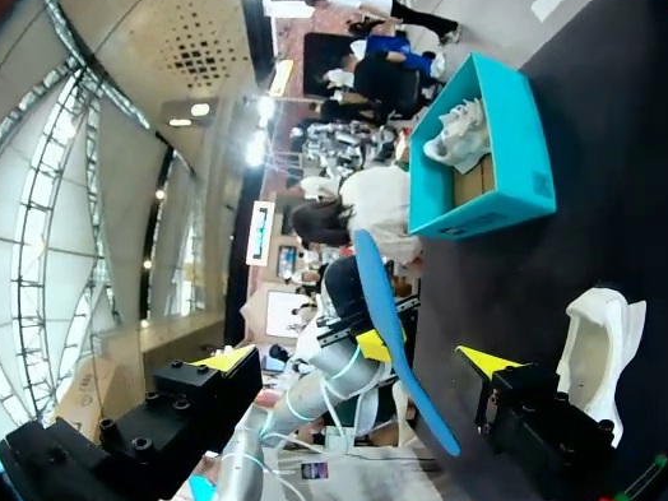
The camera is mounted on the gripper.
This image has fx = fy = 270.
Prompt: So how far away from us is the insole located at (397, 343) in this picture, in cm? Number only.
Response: 20.2

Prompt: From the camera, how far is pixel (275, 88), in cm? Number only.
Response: 526.2

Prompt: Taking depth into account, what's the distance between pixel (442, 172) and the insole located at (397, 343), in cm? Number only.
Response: 63.5

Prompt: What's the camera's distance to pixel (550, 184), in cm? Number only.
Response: 32.7

